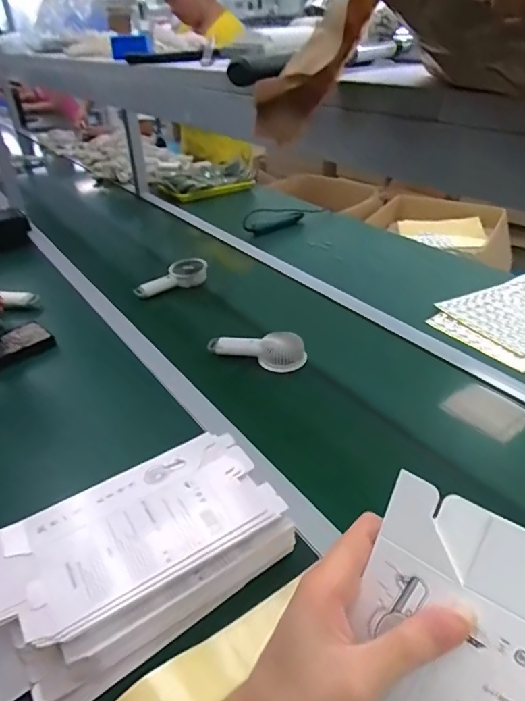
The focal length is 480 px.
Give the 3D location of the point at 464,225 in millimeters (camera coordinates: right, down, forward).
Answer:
(761, -472, 1810)

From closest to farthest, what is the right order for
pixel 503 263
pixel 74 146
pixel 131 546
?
pixel 131 546 < pixel 503 263 < pixel 74 146

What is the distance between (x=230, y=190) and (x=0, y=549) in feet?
4.632

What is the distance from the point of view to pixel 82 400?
3.201ft

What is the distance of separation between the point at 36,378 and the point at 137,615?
0.585 meters

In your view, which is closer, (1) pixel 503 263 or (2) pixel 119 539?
(2) pixel 119 539

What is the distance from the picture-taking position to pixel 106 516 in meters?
0.532

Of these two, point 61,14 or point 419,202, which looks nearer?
point 61,14

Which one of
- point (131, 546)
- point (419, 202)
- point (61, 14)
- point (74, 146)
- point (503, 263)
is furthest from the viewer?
point (74, 146)

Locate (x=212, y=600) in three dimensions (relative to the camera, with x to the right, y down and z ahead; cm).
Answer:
(-5.3, 26.3, 50.6)

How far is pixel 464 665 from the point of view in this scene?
229 mm

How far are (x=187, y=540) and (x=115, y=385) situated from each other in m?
0.569

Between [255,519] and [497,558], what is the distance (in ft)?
1.077

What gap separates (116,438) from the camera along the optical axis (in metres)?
1.063

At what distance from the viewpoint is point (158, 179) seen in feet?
5.671

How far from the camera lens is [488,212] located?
1.796 metres

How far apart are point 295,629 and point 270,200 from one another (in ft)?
5.676

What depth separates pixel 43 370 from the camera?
3.052ft

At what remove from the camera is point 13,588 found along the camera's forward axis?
1.503 ft

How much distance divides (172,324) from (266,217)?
0.426m

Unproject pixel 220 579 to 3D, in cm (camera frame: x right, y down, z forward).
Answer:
(-4.4, 23.8, 50.1)

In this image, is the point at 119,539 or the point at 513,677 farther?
the point at 119,539

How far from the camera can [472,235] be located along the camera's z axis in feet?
5.803
